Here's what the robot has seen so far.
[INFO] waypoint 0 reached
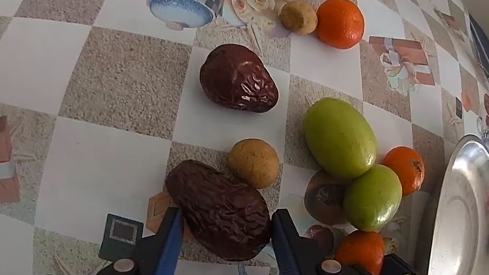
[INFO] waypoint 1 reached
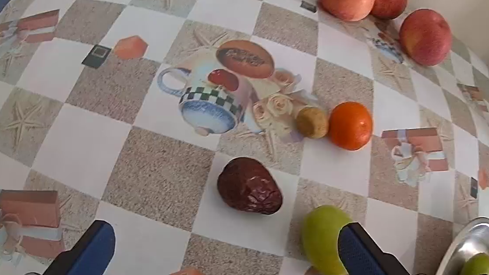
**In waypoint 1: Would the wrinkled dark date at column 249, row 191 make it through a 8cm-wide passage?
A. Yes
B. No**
A. Yes

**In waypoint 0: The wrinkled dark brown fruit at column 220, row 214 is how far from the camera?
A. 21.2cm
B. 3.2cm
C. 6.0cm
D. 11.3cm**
D. 11.3cm

